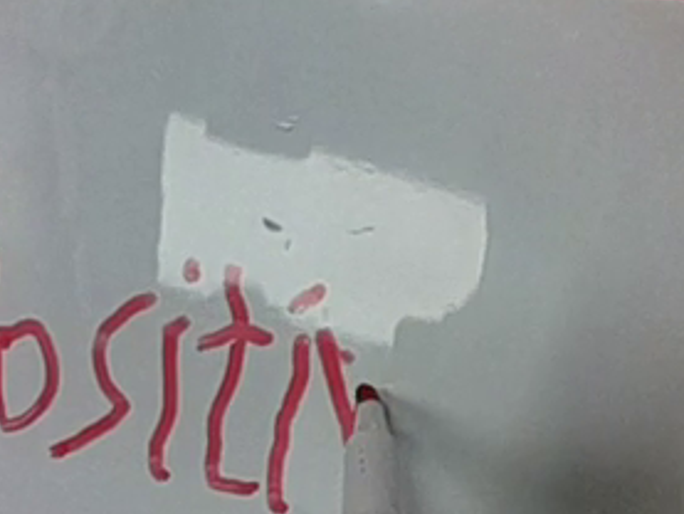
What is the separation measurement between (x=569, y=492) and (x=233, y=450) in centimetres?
5.8

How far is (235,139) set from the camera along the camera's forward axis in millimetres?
138

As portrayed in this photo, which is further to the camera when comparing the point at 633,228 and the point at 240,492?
the point at 240,492

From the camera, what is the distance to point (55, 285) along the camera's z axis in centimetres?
15.0

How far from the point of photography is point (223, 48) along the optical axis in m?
0.14

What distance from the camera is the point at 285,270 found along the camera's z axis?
0.459 ft

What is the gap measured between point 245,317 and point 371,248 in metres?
0.03

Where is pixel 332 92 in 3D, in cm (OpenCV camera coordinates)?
(-0.2, -2.6, 13.3)

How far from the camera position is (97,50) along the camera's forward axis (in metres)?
0.14

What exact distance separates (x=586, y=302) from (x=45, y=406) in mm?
101

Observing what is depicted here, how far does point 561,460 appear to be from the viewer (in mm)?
133

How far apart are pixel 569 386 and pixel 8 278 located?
103 mm

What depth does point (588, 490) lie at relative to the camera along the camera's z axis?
0.436ft

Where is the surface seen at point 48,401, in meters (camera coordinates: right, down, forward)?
(-0.056, 0.028, 0.155)

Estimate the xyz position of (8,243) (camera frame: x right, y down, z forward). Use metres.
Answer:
(-0.063, -0.002, 0.152)

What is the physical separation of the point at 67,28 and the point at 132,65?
0.049 ft

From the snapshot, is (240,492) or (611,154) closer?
(611,154)

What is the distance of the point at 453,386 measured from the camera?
5.35 inches

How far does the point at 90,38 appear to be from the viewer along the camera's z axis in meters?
0.14

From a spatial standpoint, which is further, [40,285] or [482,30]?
[40,285]
